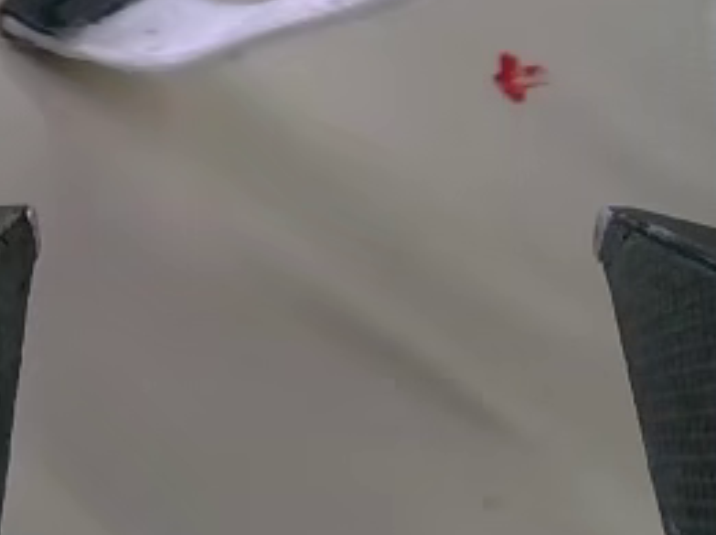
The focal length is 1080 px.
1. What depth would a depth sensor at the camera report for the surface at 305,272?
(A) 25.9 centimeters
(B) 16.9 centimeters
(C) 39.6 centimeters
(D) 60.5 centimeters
(B)
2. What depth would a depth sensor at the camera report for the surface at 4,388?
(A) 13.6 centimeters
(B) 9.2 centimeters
(B)
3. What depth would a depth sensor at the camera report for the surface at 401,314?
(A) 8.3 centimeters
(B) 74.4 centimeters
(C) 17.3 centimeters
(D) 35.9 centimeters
(C)
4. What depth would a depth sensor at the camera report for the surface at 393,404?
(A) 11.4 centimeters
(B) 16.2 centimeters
(B)
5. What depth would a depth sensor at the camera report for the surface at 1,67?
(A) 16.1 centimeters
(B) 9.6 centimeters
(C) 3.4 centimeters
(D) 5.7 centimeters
(A)
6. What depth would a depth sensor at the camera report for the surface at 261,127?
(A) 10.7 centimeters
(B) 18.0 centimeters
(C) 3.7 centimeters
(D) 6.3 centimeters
(B)
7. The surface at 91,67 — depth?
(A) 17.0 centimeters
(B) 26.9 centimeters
(A)
